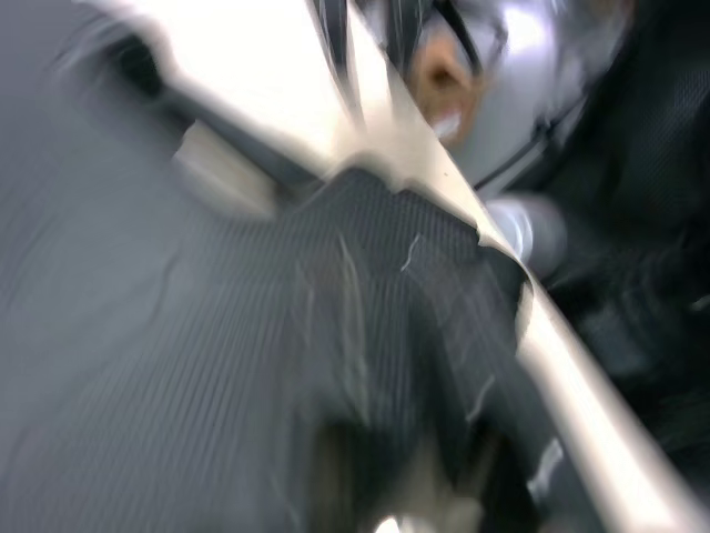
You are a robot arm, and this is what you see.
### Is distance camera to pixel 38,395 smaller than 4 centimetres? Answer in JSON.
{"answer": false}

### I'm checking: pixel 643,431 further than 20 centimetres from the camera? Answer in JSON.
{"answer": false}

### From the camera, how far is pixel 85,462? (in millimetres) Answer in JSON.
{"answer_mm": 76}

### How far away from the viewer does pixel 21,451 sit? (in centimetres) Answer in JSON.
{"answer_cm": 7.0}

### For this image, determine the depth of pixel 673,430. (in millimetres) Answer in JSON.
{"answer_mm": 128}

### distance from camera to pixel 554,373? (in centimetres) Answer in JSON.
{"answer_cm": 10.1}

